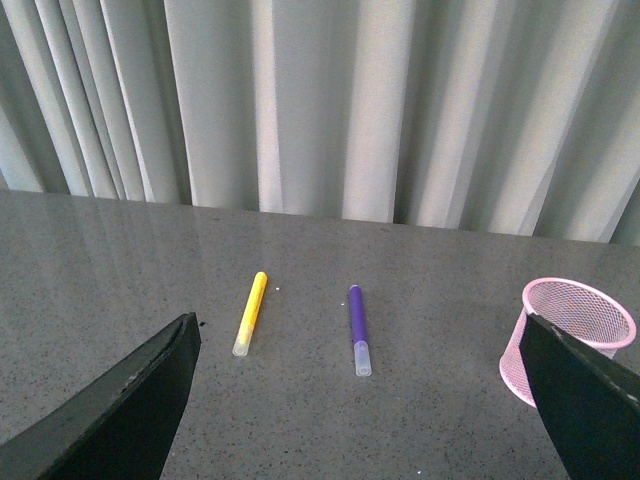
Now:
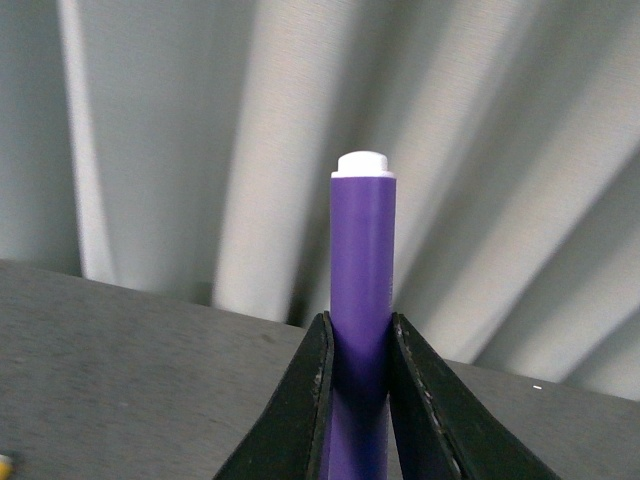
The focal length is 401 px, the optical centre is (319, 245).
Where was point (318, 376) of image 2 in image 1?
on the gripper
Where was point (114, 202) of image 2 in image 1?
[284, 153]
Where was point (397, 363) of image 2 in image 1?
on the gripper
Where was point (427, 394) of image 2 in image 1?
on the gripper
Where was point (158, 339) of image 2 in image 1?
[320, 233]
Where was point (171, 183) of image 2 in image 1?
[313, 137]
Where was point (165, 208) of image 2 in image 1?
[310, 155]
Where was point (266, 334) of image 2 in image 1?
[384, 227]
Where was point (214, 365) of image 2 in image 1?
[358, 242]
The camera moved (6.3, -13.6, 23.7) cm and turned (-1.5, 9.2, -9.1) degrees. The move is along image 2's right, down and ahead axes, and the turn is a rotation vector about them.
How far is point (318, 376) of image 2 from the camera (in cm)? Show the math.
Same point in image 1: it moves with the camera, so can't triangulate
Depth ~ 7.4 cm
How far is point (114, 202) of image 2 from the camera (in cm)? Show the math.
Same point in image 1: (284, 153)
Lens distortion: small
Without the rotation = (284, 153) rotated by (1.5, -9.2, 9.1) degrees = (234, 130)
Shift in x = 234 - 114 = 120 px
Pixels from centre = 234 - 319 = -85 px
Depth = (focal length * move right - pixels from centre * move ahead) / shift = (401 * 6.3 - (-85) * 23.7) / 120 = (2526.3 - (-2014.5)) / 120 = 4540.8 / 120 = 37.8 cm
